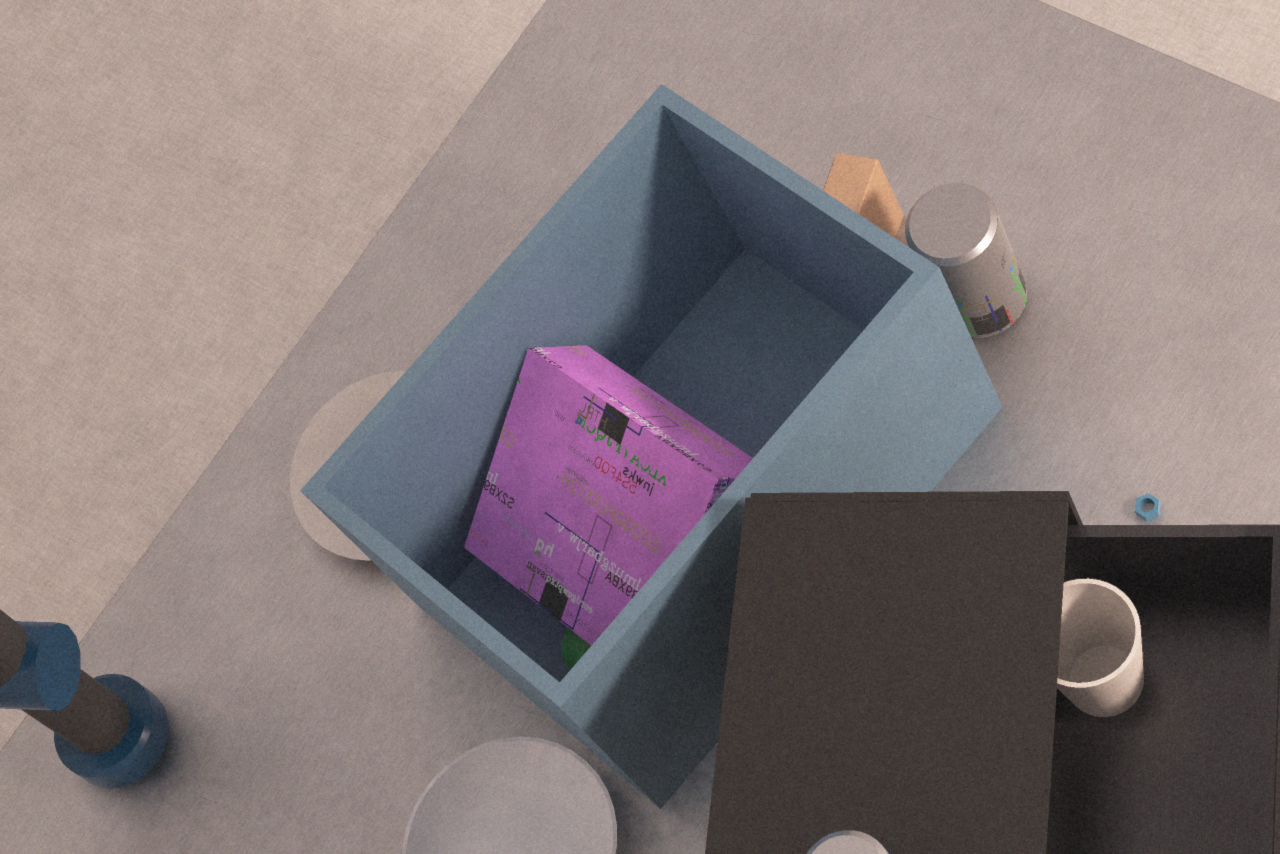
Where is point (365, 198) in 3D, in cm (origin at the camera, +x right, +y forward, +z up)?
(-30.4, 316.9, 25.3)

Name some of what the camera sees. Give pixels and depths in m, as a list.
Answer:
- nut (1143,501): 1.996 m
- can (969,255): 1.987 m

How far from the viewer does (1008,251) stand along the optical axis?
6.657 ft

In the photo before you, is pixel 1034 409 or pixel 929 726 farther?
pixel 1034 409

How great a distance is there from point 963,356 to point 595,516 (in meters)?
0.28

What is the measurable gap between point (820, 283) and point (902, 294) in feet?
0.74

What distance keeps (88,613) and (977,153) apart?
1294 millimetres

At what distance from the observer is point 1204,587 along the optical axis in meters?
1.83

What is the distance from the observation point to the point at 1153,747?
1.80 metres

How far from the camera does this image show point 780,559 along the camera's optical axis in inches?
71.09

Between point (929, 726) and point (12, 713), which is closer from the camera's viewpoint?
point (929, 726)

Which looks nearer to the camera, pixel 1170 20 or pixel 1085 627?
pixel 1085 627

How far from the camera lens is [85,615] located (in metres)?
3.05

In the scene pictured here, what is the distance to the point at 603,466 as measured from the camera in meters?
1.99

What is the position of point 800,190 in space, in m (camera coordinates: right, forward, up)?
(0.109, 1.932, 0.160)

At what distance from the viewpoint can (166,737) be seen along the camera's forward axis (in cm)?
215.4

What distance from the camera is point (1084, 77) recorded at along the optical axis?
2158mm

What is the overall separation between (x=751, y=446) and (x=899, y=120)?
287 mm
